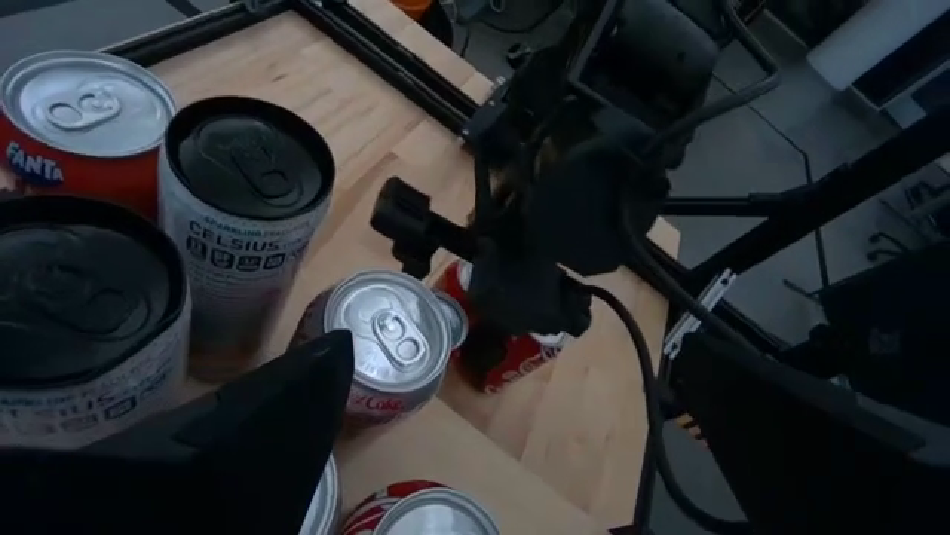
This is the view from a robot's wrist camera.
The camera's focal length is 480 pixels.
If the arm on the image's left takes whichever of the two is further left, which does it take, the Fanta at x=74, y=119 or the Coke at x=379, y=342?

the Fanta

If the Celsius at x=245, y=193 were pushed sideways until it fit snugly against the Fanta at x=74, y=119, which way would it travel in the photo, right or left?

left

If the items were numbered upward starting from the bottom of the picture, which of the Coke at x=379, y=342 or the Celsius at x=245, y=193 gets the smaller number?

the Coke

